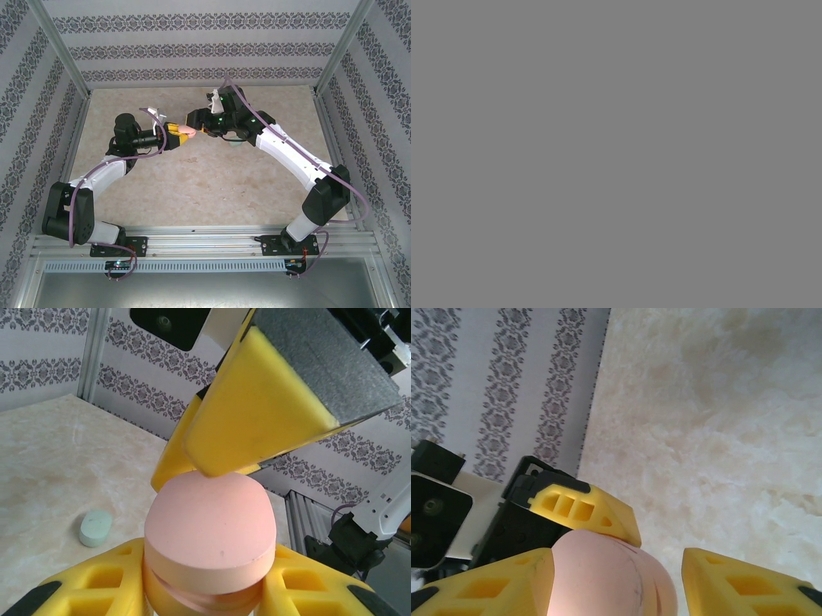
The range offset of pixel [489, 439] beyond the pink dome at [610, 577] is 49.5 centimeters.
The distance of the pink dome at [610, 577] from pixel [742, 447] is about 30.0 centimeters.
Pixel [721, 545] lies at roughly 34.4 centimeters from the camera.
